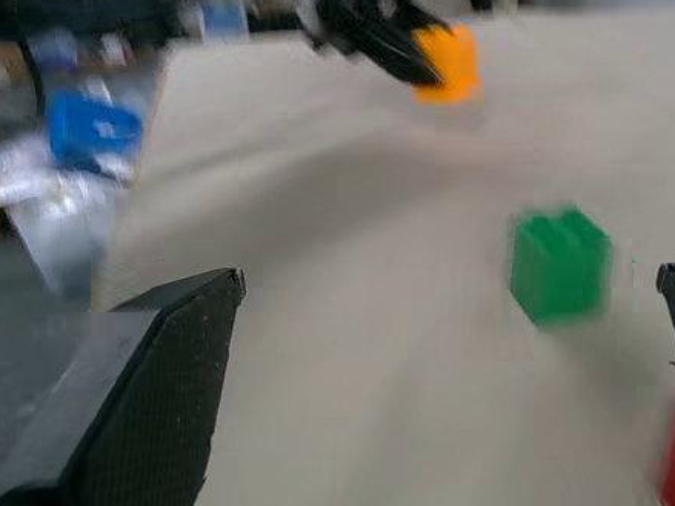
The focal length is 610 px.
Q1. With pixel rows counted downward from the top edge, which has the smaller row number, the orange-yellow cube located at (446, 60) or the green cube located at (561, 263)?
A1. The orange-yellow cube

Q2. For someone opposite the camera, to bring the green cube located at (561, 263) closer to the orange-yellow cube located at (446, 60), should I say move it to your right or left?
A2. Right

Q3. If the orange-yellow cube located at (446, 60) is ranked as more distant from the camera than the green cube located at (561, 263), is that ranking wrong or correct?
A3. Correct

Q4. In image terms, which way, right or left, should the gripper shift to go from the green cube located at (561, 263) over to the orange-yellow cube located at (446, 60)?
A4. Left

